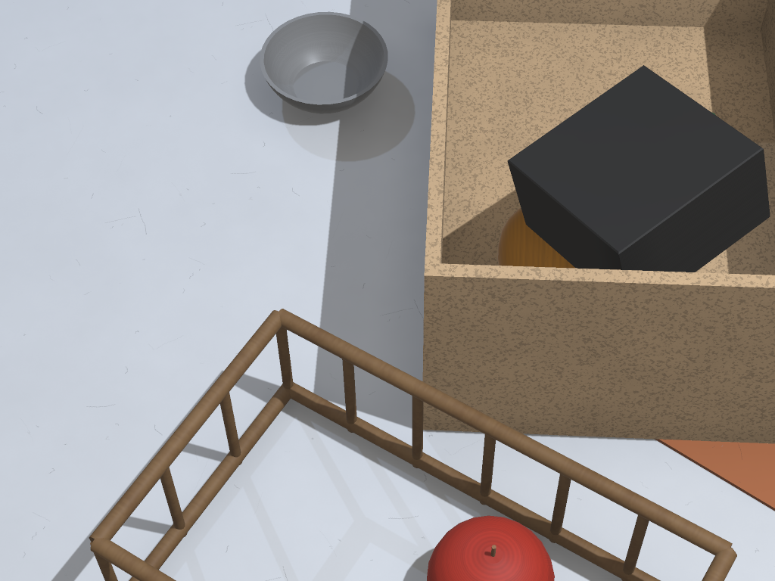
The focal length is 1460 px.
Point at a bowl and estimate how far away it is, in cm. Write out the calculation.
Position in the image: (324, 61)
Edge pixels: (259, 62), (387, 62)
Apparent span = 387 - 259 = 128 px
True span ≈ 9.5 cm
Depth = focal length · true span / apparent span = 1460 · 9.5 / 128 = 108.4 cm
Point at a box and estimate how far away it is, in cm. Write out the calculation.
Position in the image: (642, 181)
Edge pixels: (554, 249), (730, 125)
Apparent span = √((730 - 554)² + (249 - 125)²) = 215 px
True span ≈ 13.2 cm
Depth = focal length · true span / apparent span = 1460 · 13.2 / 215 = 89.6 cm
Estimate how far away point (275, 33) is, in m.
1.11
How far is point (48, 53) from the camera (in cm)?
114.5
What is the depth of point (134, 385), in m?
0.97
